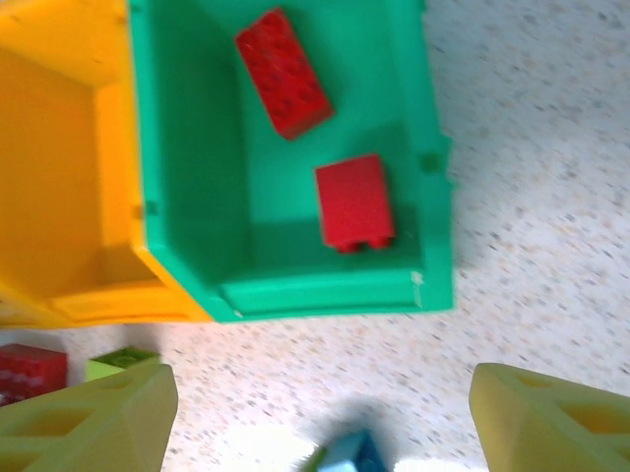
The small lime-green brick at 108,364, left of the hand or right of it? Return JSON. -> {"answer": "left"}
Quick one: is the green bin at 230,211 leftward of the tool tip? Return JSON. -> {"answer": true}
